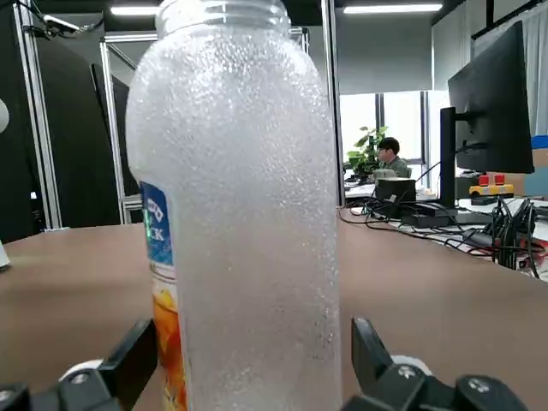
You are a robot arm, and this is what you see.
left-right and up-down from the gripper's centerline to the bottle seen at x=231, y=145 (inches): left by 0.2, then up by 3.1
